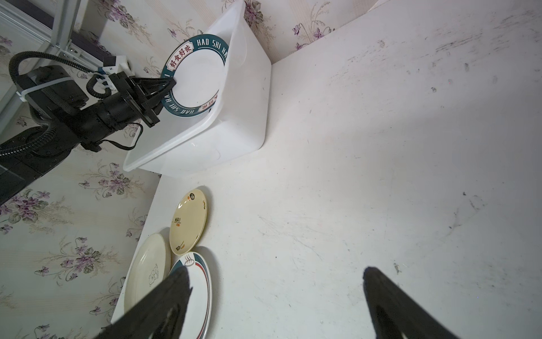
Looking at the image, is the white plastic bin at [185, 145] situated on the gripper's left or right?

The white plastic bin lies to the gripper's left.

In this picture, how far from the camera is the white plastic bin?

Relative to the camera, the white plastic bin sits at a depth of 39.3 centimetres.

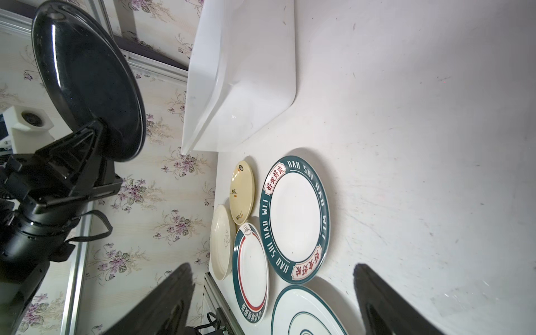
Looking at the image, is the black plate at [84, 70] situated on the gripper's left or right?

The black plate lies to the gripper's left.

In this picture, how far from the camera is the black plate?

Relative to the camera, the black plate sits at a depth of 21.9 centimetres.

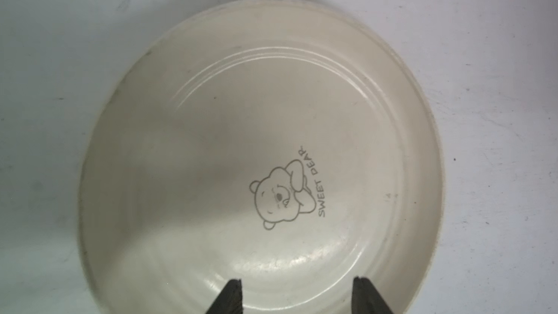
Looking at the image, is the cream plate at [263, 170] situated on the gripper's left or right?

The cream plate lies to the gripper's left.

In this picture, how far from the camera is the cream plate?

Relative to the camera, the cream plate sits at a depth of 15.6 centimetres.

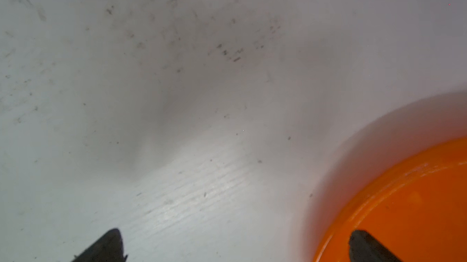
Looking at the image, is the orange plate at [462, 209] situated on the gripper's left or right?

The orange plate lies to the gripper's right.

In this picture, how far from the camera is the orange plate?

Relative to the camera, the orange plate sits at a depth of 11.0 centimetres.

